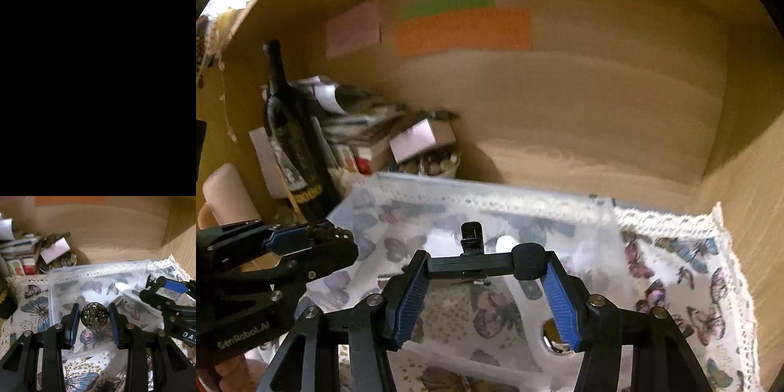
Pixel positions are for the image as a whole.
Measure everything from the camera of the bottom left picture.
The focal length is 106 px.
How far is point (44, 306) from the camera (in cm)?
20.2
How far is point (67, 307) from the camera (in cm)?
21.3
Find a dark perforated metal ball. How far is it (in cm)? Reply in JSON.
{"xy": [94, 317], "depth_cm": 10.9}
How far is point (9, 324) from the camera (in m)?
0.15
